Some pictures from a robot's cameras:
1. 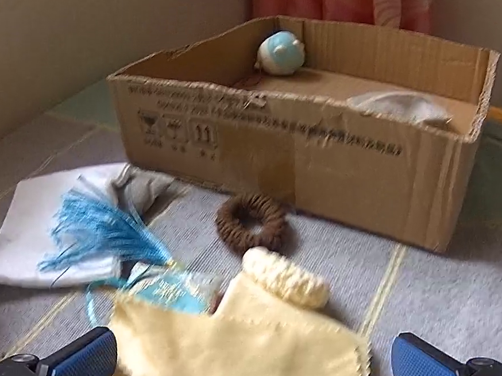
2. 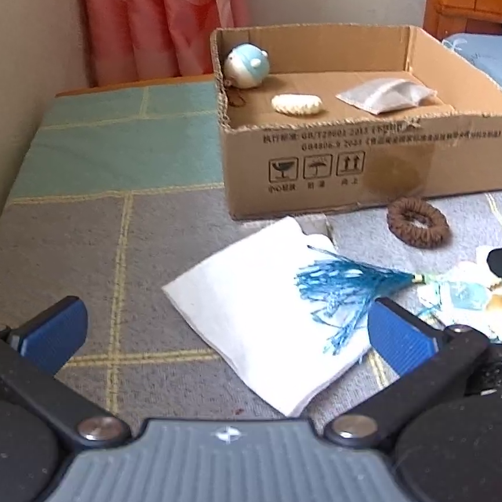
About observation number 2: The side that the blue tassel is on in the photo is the right.
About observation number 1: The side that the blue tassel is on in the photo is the left.
